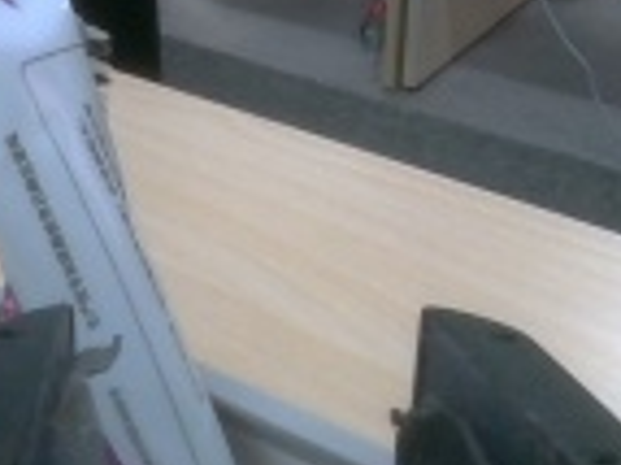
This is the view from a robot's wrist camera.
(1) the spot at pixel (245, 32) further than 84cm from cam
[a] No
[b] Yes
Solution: b
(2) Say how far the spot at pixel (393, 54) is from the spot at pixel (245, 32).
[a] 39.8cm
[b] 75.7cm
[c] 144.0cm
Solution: a
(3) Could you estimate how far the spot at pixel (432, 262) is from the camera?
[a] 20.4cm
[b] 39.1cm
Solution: b
